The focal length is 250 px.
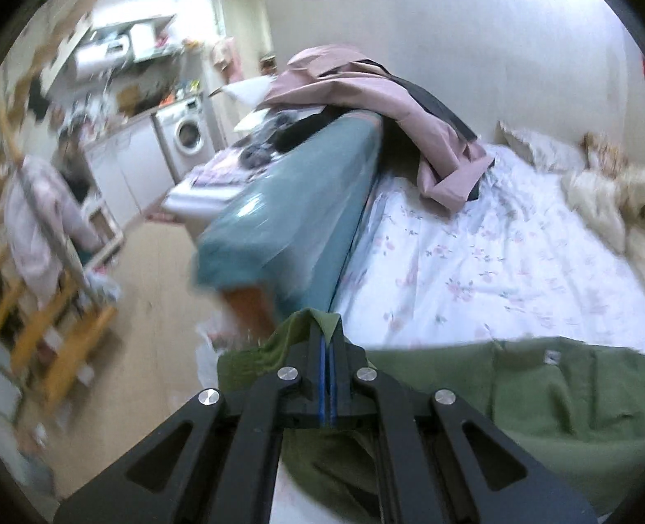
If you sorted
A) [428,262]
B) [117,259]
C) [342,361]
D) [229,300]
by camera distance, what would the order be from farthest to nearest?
[117,259] > [428,262] > [229,300] > [342,361]

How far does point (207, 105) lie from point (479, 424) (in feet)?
9.38

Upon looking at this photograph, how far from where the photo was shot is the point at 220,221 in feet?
0.62

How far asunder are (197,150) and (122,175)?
2.817 ft

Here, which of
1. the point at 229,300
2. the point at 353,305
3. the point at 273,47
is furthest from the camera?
the point at 273,47

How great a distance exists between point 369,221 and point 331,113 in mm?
297

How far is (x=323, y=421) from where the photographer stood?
0.211ft

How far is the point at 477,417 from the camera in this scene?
0.05 metres

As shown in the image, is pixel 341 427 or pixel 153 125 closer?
pixel 341 427

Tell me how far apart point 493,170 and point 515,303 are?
0.60 m

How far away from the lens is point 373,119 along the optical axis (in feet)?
1.54

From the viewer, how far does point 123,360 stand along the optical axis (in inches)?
32.50

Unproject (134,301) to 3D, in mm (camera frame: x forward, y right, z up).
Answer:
(1091, -1028, -220)

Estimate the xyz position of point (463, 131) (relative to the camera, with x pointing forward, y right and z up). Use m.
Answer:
(0.639, 0.452, 0.416)

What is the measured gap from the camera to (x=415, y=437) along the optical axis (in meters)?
0.05

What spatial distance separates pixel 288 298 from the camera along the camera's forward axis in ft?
0.65

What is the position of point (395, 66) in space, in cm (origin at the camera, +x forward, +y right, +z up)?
(90.4, 34.7, 92.9)

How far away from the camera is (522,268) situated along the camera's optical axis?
378 mm

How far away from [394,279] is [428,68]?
3.673ft

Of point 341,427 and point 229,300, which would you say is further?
point 229,300

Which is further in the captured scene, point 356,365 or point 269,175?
point 269,175

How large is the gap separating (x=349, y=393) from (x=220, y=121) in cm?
286.1

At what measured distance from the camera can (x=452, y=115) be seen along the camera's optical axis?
0.67 metres
